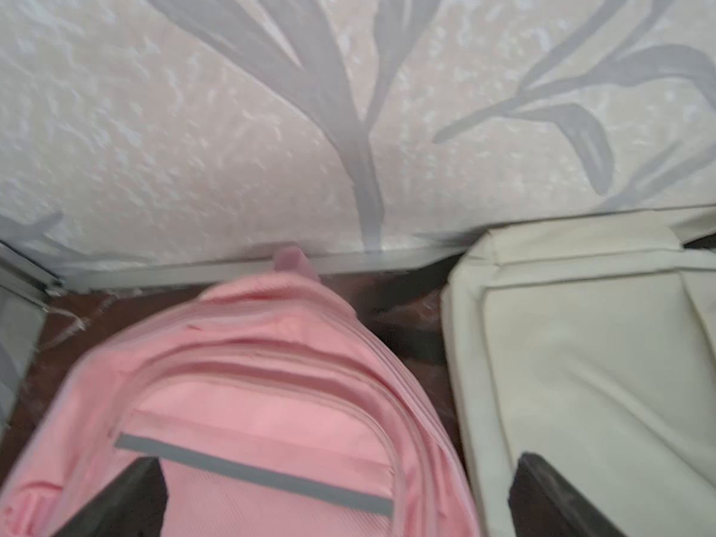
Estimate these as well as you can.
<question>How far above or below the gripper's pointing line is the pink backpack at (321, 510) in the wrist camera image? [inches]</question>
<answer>7 in down</answer>
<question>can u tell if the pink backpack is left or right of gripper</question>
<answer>left</answer>
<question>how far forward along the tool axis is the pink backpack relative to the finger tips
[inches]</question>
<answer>around 4 in</answer>
